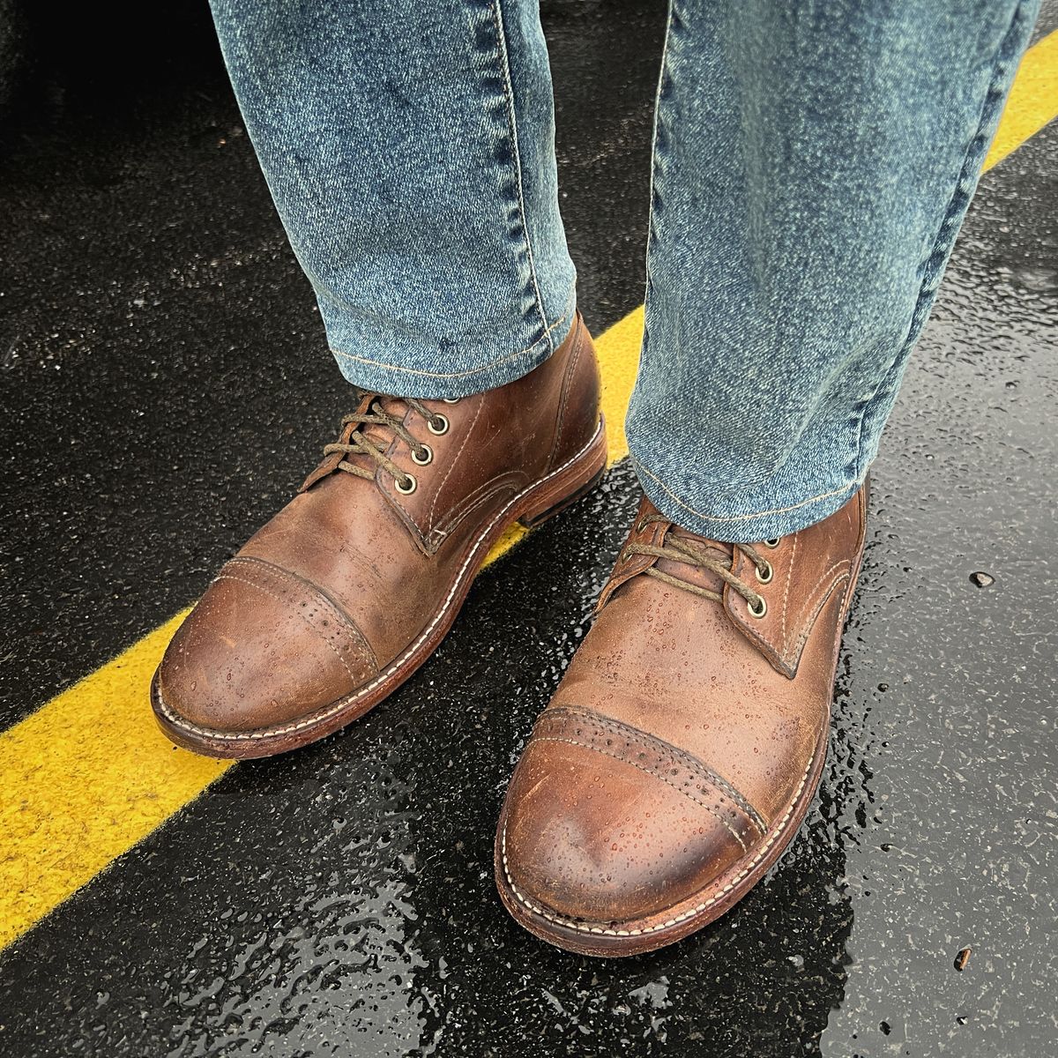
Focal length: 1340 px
**Question:** Please work out how wide the brown leather boot at (679, 736) is. Report lengths in cm.
**Answer:** 12.9 cm

**Question:** So how far away from us is the brown leather boot at (679, 736) in this picture (cm)?
**Answer:** Close to 62.5 cm.

**Question:** Not the pixel distance, the real one: how far is the denim cuff at (444, 366) from the brown leather boot at (679, 736) (cm)?
**Answer:** Around 22.8 cm.

